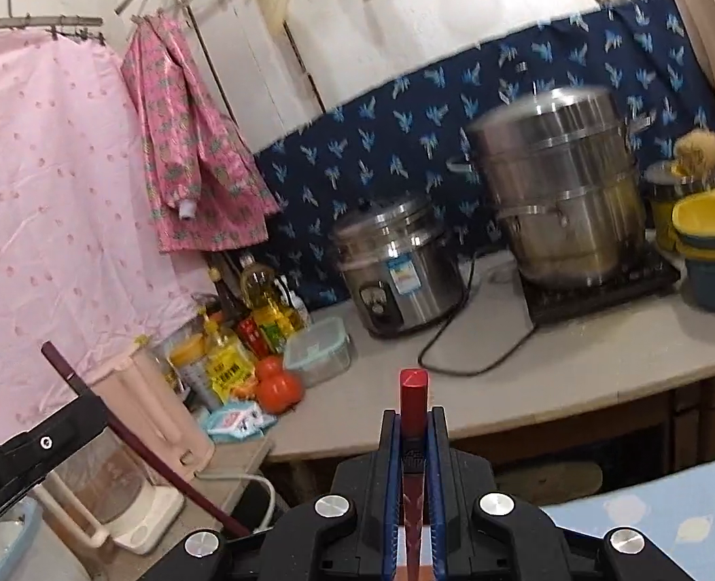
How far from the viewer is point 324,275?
125.8 cm

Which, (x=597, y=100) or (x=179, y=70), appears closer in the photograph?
(x=597, y=100)

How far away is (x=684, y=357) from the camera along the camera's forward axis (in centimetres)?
43.7

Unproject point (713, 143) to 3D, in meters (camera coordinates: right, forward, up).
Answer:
(0.634, 0.532, 0.291)

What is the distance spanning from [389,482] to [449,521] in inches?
0.73

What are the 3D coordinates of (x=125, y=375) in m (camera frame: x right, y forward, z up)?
(-0.374, 0.588, -0.126)

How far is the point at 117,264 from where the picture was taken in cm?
95.2

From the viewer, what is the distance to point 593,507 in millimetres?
351

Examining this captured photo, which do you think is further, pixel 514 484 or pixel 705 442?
pixel 514 484

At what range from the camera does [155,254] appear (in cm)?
105.1

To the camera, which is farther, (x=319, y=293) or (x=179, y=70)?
(x=319, y=293)

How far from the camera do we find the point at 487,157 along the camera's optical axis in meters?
0.645

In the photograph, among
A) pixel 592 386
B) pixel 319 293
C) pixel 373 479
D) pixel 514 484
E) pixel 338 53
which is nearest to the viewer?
pixel 373 479

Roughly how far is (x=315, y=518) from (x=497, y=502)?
3.5 centimetres

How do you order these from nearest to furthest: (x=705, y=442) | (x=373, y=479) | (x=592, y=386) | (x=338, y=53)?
1. (x=373, y=479)
2. (x=592, y=386)
3. (x=705, y=442)
4. (x=338, y=53)

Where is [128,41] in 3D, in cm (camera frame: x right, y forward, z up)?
(-75.4, 101.8, 79.1)

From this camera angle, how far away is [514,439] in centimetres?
64.1

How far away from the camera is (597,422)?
0.591 m

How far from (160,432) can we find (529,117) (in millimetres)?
772

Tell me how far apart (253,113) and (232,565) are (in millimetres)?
1298

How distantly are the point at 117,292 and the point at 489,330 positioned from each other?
866 millimetres

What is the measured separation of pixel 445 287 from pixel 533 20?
2.451 ft

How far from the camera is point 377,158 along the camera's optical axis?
1.023 metres
